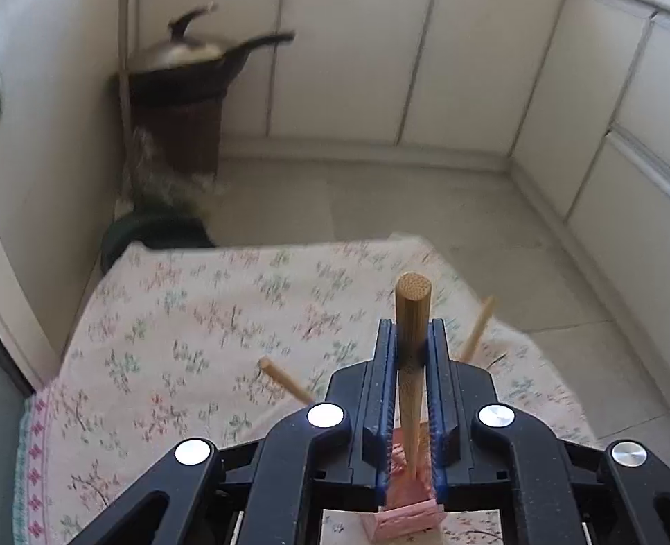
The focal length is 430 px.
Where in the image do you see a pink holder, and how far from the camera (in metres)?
(408, 514), 0.268 metres

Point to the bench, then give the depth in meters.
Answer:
[193, 331], 0.475 meters

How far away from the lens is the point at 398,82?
1123 mm

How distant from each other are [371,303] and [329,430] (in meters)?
0.460

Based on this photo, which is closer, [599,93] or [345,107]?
[599,93]

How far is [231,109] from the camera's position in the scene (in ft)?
3.734

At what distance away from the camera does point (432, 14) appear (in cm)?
97.9

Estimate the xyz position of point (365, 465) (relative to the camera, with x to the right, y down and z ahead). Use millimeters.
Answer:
(4, 36, 73)

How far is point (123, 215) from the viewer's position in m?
0.880

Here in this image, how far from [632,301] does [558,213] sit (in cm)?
37.1

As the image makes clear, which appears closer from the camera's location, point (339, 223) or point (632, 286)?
point (632, 286)

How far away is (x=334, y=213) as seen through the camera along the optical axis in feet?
3.700

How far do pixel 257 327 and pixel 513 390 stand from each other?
30.7 centimetres

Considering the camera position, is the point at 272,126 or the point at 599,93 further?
the point at 272,126

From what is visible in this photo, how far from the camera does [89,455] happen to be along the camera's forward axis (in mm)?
348

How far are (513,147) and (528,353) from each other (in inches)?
40.43

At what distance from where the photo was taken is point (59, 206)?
0.681 metres

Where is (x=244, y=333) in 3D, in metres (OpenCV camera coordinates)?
(-0.104, 0.070, 0.481)

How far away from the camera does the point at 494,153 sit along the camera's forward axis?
1322mm
